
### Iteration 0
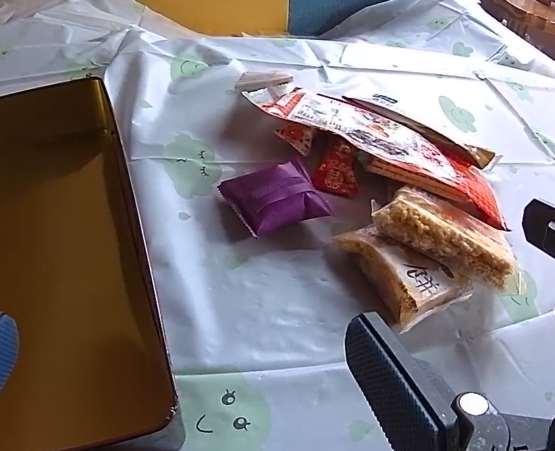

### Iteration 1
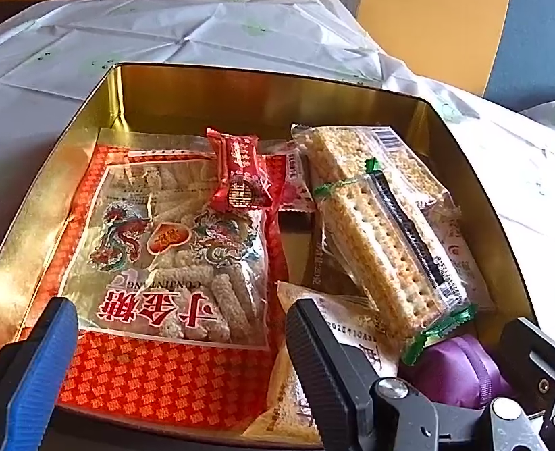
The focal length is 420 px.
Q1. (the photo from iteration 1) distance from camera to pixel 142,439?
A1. 16.9 cm.

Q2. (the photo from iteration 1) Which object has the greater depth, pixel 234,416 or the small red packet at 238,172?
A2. The small red packet at 238,172.

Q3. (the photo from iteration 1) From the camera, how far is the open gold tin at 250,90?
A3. 32.8 cm.

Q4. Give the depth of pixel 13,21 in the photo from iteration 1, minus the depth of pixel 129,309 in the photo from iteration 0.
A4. 26.0 cm.

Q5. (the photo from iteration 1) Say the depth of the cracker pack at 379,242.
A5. 21.0 cm.

